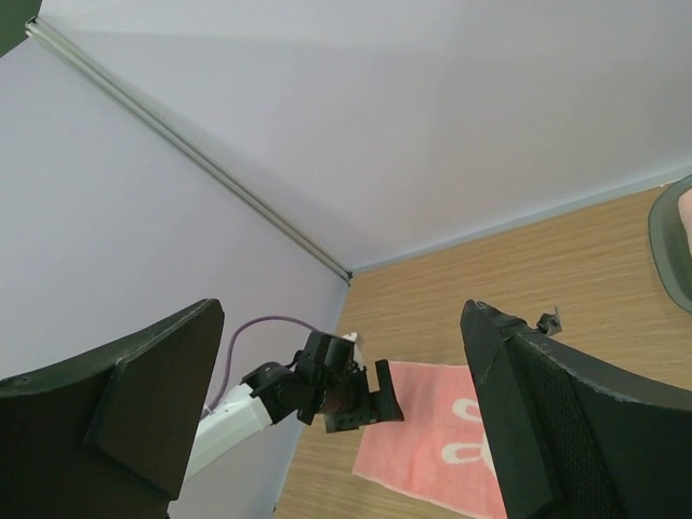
<question>Would you say pixel column 193, row 407 or pixel column 80, row 290 is farther from the camera?
[A] pixel column 80, row 290
[B] pixel column 193, row 407</question>
<answer>[A]</answer>
<question>Could you estimate how far pixel column 487, row 205 is from the camera?
[A] 0.250 m
[B] 1.724 m
[C] 0.906 m
[D] 0.476 m</question>
<answer>[C]</answer>
<question>Which is nearer to us in this shot, pixel column 90, row 188 or the flat towel at pixel column 438, row 443?
[A] pixel column 90, row 188
[B] the flat towel at pixel column 438, row 443</question>
<answer>[B]</answer>
